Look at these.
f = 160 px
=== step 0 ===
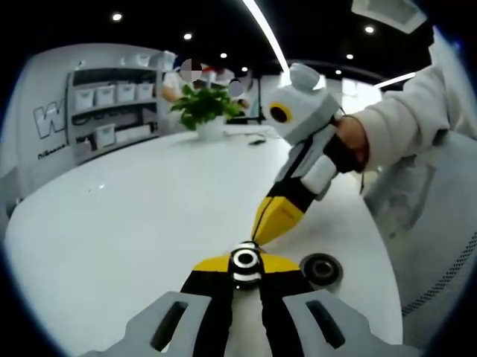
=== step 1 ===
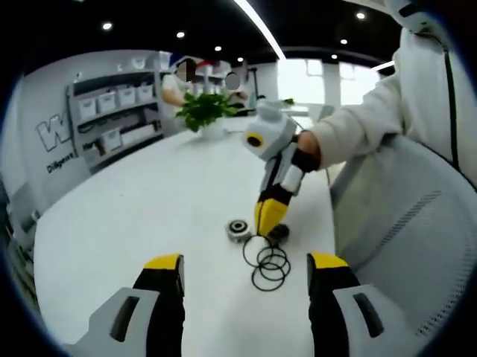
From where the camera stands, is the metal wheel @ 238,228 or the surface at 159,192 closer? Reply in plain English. Between the metal wheel @ 238,228 and the surface at 159,192, the lens is nearest to the metal wheel @ 238,228.
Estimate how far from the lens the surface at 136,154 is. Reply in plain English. The depth of the surface at 136,154 is 35.1 inches.
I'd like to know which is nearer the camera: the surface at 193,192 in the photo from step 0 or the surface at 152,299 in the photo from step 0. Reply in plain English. Between the surface at 152,299 in the photo from step 0 and the surface at 193,192 in the photo from step 0, the nearer to the camera turns out to be the surface at 152,299 in the photo from step 0.
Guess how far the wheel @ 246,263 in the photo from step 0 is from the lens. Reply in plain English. The wheel @ 246,263 in the photo from step 0 has a depth from the camera of 4.8 inches.
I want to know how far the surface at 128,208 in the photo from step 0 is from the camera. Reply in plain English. The surface at 128,208 in the photo from step 0 appears at a camera distance of 8.5 inches.
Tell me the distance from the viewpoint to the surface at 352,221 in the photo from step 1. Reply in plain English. Judging by eye, the surface at 352,221 in the photo from step 1 is 9.9 inches from the camera.
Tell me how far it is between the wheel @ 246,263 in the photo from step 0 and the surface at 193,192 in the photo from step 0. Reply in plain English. Measured in 3D, the distance from the wheel @ 246,263 in the photo from step 0 to the surface at 193,192 in the photo from step 0 is 7.2 inches.
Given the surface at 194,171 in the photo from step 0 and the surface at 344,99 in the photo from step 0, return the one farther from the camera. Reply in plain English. Depth comparison of the surface at 194,171 in the photo from step 0 and the surface at 344,99 in the photo from step 0: the farther is the surface at 344,99 in the photo from step 0.
